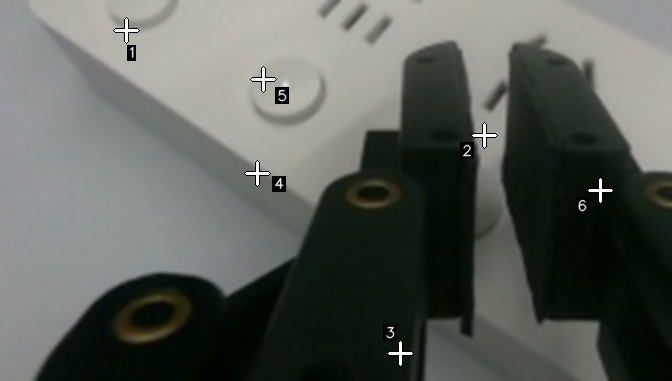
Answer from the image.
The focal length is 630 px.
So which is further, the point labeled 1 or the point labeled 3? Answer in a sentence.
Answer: Comparing how far the point labeled 1 and the point labeled 3 are from the camera, the farther is the point labeled 1.
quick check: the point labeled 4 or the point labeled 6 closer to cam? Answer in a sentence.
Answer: Checking the point labeled 4 against the point labeled 6, the one with less depth is the point labeled 6.
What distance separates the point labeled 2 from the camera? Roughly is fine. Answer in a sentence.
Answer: Along the camera's viewing axis, the point labeled 2 is 11 cm out.
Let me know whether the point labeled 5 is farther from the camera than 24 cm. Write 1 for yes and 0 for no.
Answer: 0
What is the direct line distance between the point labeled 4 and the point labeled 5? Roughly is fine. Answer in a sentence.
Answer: The point labeled 5 lies at a distance from the point labeled 4 of about 2 cm.
